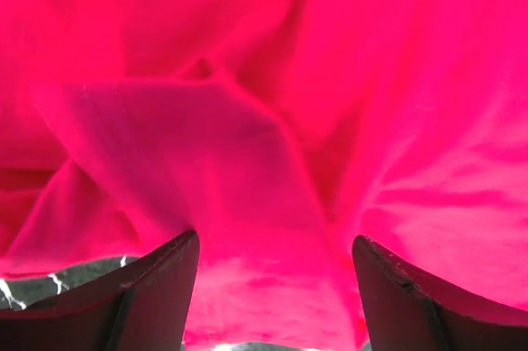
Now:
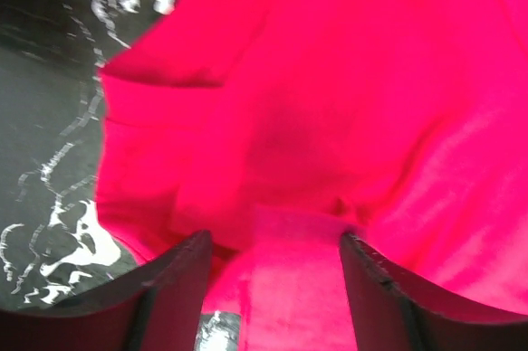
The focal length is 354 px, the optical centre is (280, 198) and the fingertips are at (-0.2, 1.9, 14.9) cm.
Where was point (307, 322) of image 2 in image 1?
[229, 248]
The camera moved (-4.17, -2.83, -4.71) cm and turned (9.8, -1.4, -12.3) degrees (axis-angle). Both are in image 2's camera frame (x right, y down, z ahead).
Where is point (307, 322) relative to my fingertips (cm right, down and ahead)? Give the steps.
Same point in image 1: (229, 248)
Lens distortion: small
With the camera's turn undone = (229, 248) rotated by (-9.8, 1.4, 12.3) degrees = (220, 299)
Disparity in x = 220 - 307 = -87 px
Pixels from centre = 220 - 280 = -60 px
Depth = (focal length · move right - pixels from centre · move ahead) / disparity = (354 · (-4.17) - (-60) · (-4.71)) / (-87) = (-1476.18 - 282.6) / (-87) = -1758.78 / (-87) = 20.2 cm
Right of the camera = (x - centre x) · depth / focal length = (307 - 280) · 20.2 / 354 = 1.5 cm
Down from the camera = (y - centre y) · depth / focal length = (322 - 198) · 20.2 / 354 = 7.1 cm
From the fingertips = (right, down, depth) - fingertips = (1.5, 7.1, 20.2) - (-0.2, 1.9, 14.9) = (1.7, 5.2, 5.3) cm
Between the fingers? no
